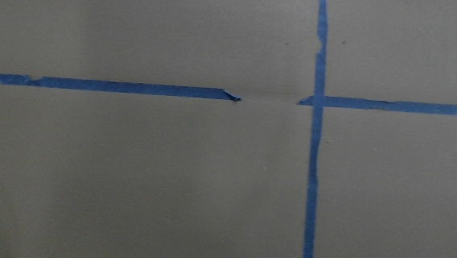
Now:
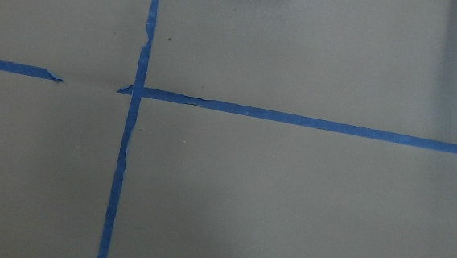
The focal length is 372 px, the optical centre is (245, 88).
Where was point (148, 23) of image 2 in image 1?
[319, 28]
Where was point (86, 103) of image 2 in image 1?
[268, 120]
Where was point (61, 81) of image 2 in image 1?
[239, 99]
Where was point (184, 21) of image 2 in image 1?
[356, 21]
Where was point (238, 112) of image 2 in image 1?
[426, 111]
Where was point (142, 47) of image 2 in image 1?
[317, 55]
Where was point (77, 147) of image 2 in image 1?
[265, 167]
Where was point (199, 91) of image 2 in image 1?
[382, 94]
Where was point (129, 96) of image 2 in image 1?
[311, 107]
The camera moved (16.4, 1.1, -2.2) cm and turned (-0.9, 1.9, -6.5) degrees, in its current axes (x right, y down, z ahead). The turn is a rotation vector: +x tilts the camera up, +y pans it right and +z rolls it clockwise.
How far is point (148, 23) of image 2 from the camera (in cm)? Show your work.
In image 1: (319, 28)
Lens distortion: small
With the camera's turn undone = (319, 28) rotated by (0.9, -1.9, 6.5) degrees = (313, 30)
Parallax in x = 313 - 148 = 165 px
Pixels from centre = 313 - 245 = 68 px
Depth = (focal length * move right - pixels from centre * move ahead) / parallax = (372 * 16.4 - 68 * (-2.2)) / 165 = (6100.8 - (-149.6)) / 165 = 6250.4 / 165 = 37.9 cm
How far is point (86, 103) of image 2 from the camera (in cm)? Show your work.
In image 1: (268, 120)
Lens distortion: small
With the camera's turn undone = (268, 120) rotated by (0.9, -1.9, 6.5) degrees = (252, 116)
Parallax in x = 252 - 86 = 166 px
Pixels from centre = 252 - 245 = 7 px
Depth = (focal length * move right - pixels from centre * move ahead) / parallax = (372 * 16.4 - 7 * (-2.2)) / 166 = (6100.8 - (-15.4)) / 166 = 6116.2 / 166 = 36.8 cm
